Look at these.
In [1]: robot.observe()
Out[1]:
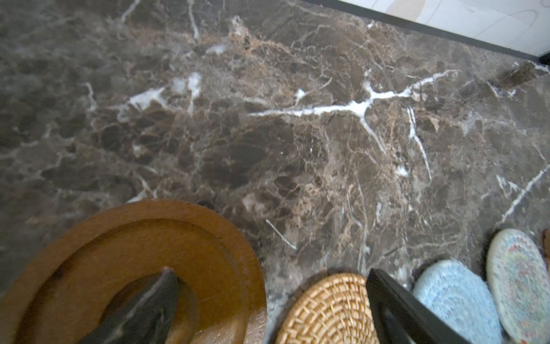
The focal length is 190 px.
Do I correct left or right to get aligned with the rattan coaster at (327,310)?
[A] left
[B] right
B
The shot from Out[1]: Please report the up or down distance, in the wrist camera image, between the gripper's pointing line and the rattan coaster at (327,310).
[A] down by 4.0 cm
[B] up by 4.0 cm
A
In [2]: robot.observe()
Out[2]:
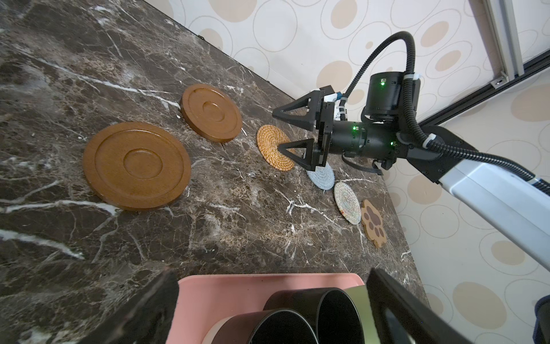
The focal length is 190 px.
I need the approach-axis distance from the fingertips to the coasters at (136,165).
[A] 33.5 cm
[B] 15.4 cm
B
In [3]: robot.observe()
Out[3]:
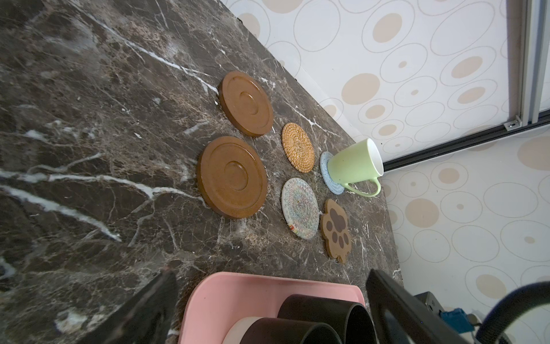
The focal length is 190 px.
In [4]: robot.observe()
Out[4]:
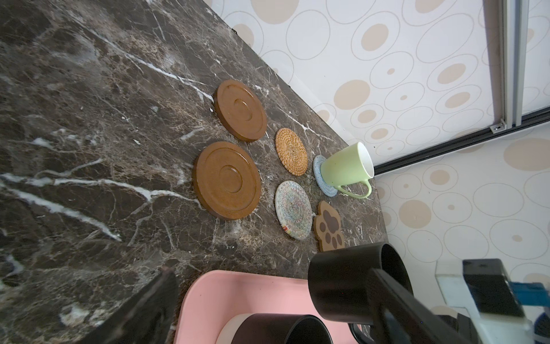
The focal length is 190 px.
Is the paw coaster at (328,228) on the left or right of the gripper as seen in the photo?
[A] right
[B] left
A
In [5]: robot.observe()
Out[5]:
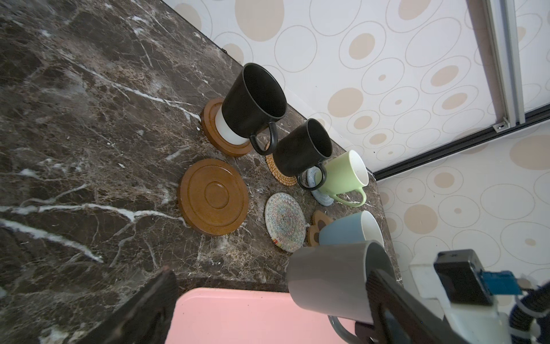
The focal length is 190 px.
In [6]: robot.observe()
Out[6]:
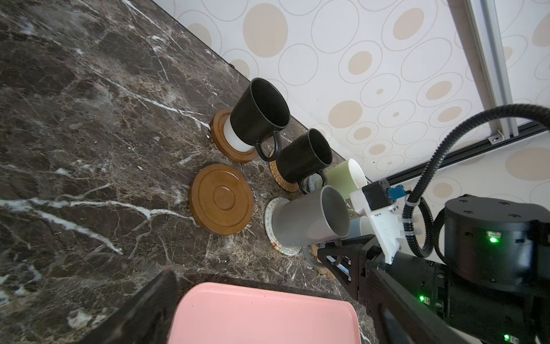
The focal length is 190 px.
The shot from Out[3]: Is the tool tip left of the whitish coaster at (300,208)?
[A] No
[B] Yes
B
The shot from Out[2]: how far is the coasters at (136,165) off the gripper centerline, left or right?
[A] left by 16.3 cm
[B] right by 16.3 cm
A
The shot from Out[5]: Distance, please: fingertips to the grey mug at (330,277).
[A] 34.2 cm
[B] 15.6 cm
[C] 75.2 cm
B
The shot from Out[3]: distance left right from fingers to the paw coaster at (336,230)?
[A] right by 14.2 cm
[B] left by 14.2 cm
A
